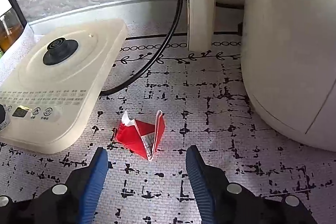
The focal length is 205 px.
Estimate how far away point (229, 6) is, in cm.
25.8
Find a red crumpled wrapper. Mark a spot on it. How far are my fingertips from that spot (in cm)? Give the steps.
Where the fingertips would meet: at (147, 154), depth ≈ 12.9 cm
Red crumpled wrapper: at (142, 133), depth ≈ 18.6 cm
Ahead = object depth - fingertip depth = 18.6 - 12.9 = 5.7 cm
Right of the fingertips ≈ -0.4 cm
Down from the fingertips ≈ -0.3 cm
Distance = √(ahead² + right² + down²) = √(5.7² + (-0.4)² + (-0.3)²) = 5.7 cm
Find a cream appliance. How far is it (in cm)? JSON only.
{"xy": [313, 35], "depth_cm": 8.2}
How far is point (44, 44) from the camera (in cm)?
30.8
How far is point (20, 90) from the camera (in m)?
0.23
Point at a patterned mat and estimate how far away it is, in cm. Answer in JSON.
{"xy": [146, 218], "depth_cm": 13.4}
